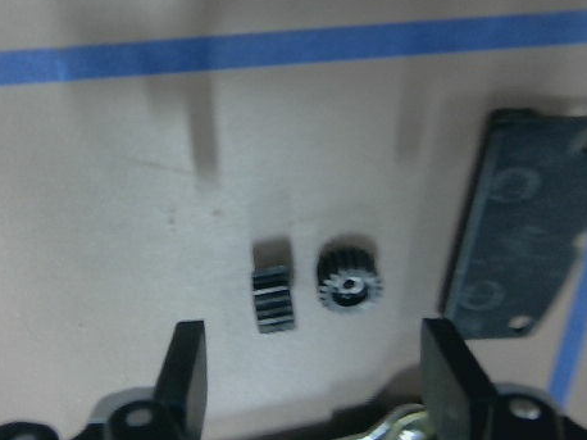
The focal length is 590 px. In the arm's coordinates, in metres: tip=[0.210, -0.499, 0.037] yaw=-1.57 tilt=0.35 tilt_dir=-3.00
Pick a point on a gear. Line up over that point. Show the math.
Gear: pixel (349, 285)
Where the gripper would land: (296, 247)
Error right in the picture ≈ 0.017 m
Error up in the picture ≈ -0.013 m
Picture right, in the arm's axes = (cos(yaw), sin(yaw)) = (cos(-1.57), sin(-1.57)) = (0.001, -1.000)
Picture up, in the arm's axes = (-sin(yaw), cos(yaw)) = (1.000, 0.001)
Move = error right × picture right + error up × picture up = 0.017 × (0.001, -1.000) + (-0.013) × (1.000, 0.001) = (-0.013, -0.017) m
Target = tip + move = (0.210, -0.499) + (-0.013, -0.017) = (0.197, -0.516) m
Distance to move = √((-0.013)² + (-0.017)²) = 0.021 m
Lined up before moving (within 0.02 m)? 0.021 ≥ 0.02, so no
